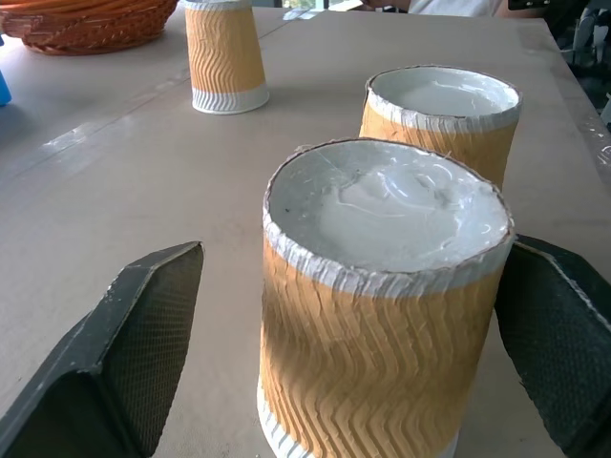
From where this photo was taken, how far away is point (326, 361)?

75 mm.

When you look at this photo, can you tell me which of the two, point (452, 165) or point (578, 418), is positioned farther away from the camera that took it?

Point (452, 165).

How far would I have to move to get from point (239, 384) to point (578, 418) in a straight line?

97 mm.

